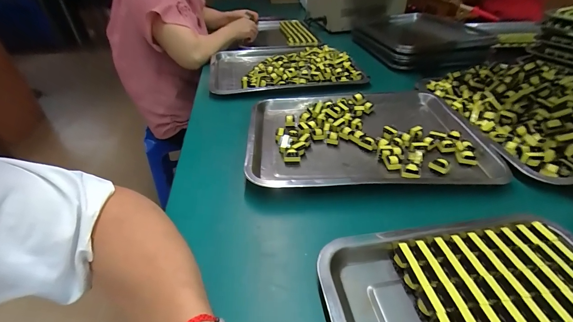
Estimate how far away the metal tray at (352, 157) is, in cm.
48.9
